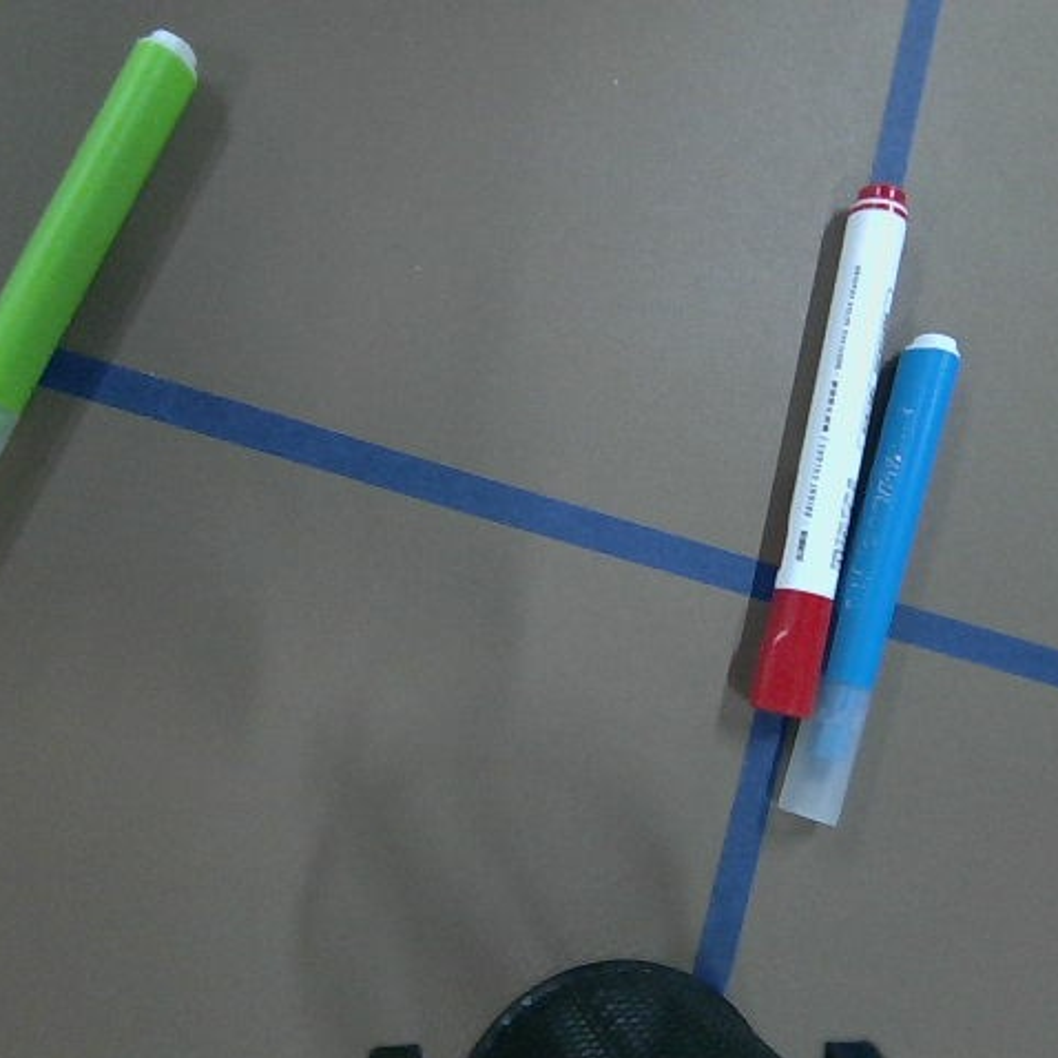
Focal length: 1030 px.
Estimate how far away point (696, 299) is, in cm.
27.5
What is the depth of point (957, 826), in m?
0.273
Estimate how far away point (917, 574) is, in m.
0.279
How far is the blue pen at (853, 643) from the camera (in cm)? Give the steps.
Actual size ≈ 13.2 cm
Edge pixels: (806, 818), (937, 336)
Apparent size = √((937 − 806)² + (818 − 336)²) = 499 px
Depth = focal length × actual size / apparent size = 1030 × 13.2 / 499 = 27.2 cm
